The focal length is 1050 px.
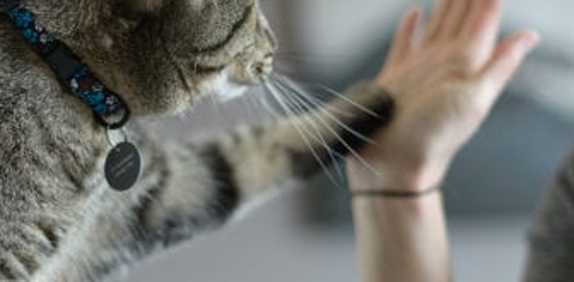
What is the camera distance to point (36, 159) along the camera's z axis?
0.71 meters

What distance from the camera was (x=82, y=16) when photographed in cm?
73

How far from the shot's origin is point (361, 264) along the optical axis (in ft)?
3.43

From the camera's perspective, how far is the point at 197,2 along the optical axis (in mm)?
776

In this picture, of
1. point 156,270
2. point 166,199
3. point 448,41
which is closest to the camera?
point 166,199

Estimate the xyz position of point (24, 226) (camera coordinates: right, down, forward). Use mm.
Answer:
(-176, 58, 694)

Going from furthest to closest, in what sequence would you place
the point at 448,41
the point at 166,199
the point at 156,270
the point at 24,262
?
the point at 156,270 > the point at 448,41 > the point at 166,199 > the point at 24,262

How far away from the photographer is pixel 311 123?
3.00 ft

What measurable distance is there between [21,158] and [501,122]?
4.51 feet

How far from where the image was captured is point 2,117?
0.70 meters

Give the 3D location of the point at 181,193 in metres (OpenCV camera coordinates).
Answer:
(-0.09, 0.04, 0.85)

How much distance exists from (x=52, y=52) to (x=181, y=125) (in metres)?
0.77

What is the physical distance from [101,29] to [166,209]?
0.55 ft

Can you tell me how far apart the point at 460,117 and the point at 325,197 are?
937 mm

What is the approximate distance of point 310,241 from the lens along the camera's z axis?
189cm

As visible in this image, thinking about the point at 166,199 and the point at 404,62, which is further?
the point at 404,62

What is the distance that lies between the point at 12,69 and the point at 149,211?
17cm

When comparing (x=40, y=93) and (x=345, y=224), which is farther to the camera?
(x=345, y=224)

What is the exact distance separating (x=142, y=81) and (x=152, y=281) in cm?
113

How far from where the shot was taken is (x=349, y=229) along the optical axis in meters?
1.89

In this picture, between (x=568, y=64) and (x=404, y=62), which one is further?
(x=568, y=64)

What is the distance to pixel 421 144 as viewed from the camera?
3.13 feet

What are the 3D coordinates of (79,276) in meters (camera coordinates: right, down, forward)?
(-0.16, 0.10, 0.79)
